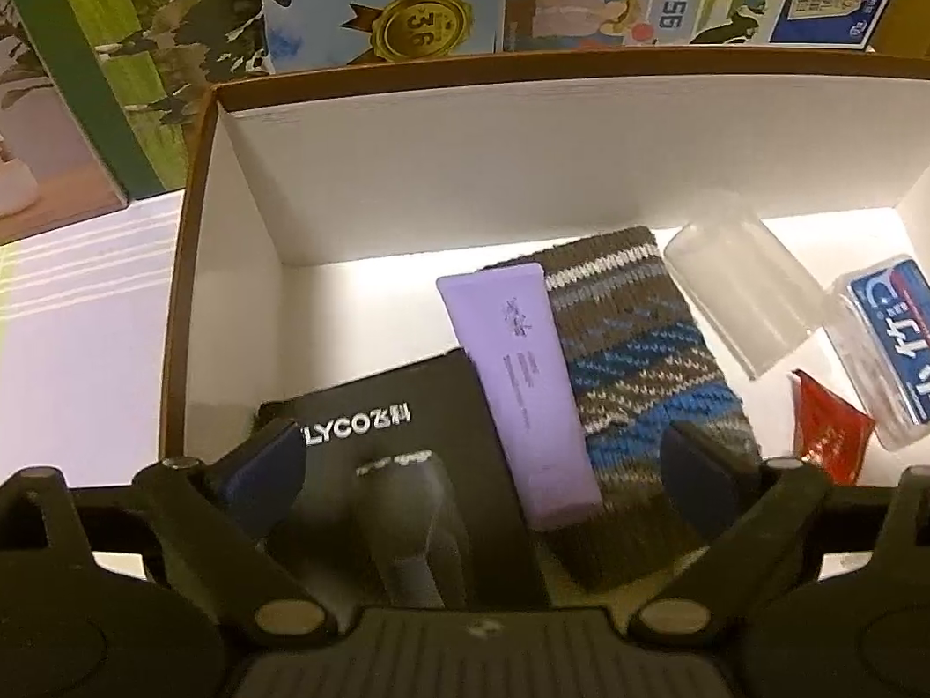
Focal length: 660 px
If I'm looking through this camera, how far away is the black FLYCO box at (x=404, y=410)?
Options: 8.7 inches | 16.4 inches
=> 8.7 inches
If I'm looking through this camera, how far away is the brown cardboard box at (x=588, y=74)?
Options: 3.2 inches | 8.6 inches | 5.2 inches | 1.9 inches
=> 8.6 inches
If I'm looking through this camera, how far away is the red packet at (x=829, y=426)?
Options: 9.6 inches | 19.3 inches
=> 9.6 inches
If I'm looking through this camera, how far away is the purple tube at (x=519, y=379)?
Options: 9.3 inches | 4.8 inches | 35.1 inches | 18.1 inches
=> 9.3 inches
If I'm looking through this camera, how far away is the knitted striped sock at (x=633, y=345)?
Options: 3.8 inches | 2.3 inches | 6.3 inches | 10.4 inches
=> 10.4 inches
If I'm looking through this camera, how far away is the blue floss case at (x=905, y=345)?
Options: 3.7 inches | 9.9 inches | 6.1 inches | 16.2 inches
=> 9.9 inches
